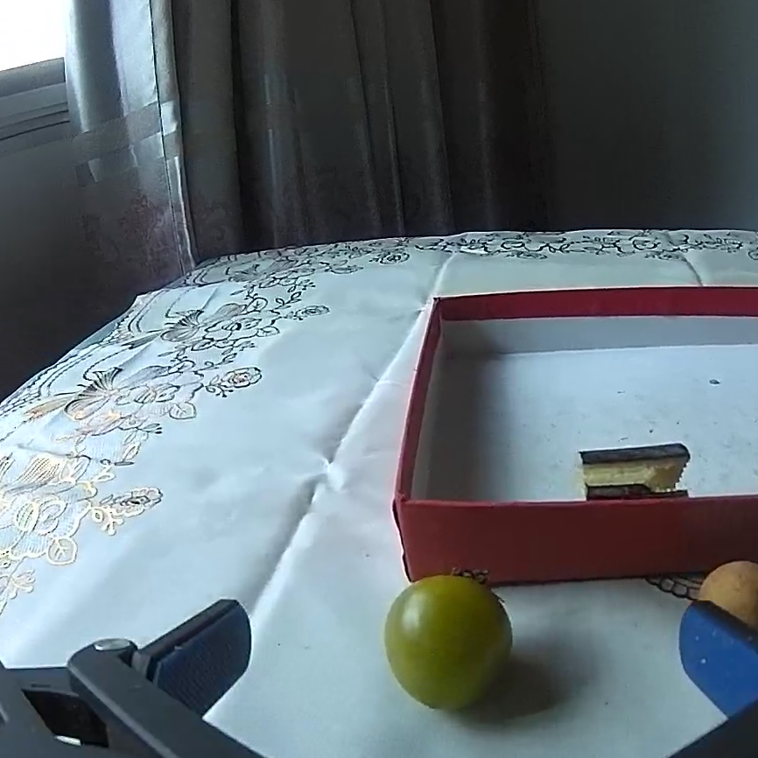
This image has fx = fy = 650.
> Give me the width of the green fruit at <448, 637>, please. Report lengths in millimetres. Just the number.
32
> In this image, which is closer: the green fruit at <448, 637> or the tray at <526, 381>?
green fruit
